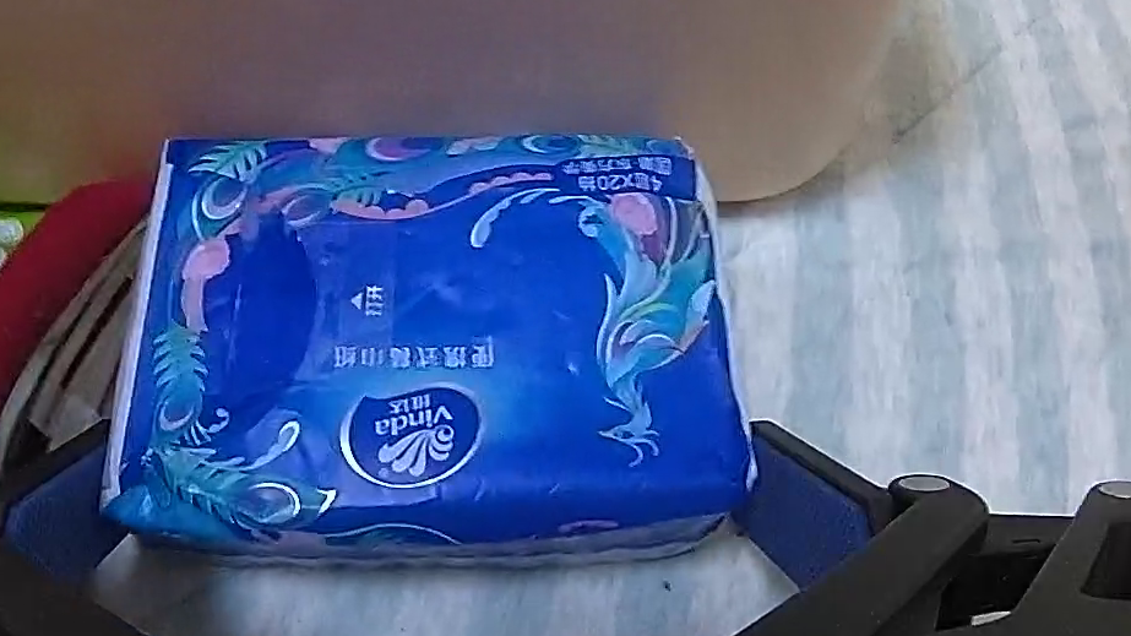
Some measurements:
* **the blue tissue pack @ (390, 344) depth value:** 5 inches
* **width across the blue tissue pack @ (390, 344):** 4 inches
